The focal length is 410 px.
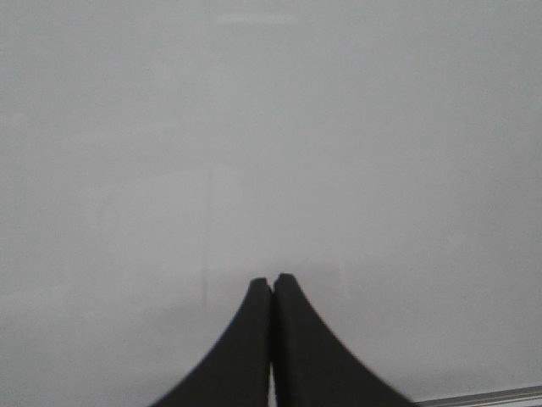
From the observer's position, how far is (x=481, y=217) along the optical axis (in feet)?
0.76

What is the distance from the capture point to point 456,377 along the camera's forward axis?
236 millimetres

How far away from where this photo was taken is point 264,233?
0.23 metres

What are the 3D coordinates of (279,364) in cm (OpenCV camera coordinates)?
(0.1, 3.8, 9.3)

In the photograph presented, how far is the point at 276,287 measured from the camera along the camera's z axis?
0.347 ft

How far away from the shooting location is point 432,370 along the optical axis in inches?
9.33

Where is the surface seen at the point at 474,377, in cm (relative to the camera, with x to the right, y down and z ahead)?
(11.3, 10.4, 23.7)

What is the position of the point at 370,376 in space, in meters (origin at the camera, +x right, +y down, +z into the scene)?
(0.016, 0.030, 0.069)

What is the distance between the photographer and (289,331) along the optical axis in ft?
0.28

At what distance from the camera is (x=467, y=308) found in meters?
0.24

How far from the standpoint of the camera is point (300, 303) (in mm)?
96

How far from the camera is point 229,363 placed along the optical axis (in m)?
0.07
